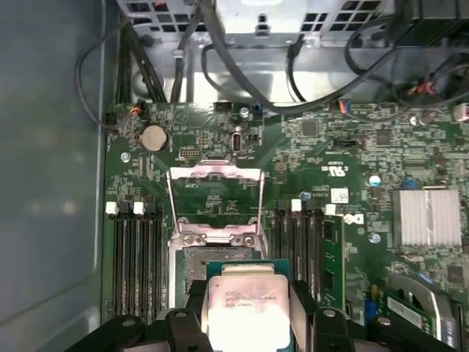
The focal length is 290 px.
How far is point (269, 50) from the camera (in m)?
0.249
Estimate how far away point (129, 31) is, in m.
0.238
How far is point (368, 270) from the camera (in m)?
0.221
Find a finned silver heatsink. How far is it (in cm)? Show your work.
Position in the image: (427, 219)
Endpoints: (427, 190), (427, 245)
Size in the image = 245 - 190 = 55 px
Physical size ≈ 4.0 cm
Depth = focal length * physical size / size in the image = 290 * 4.0 / 55 = 21.1 cm
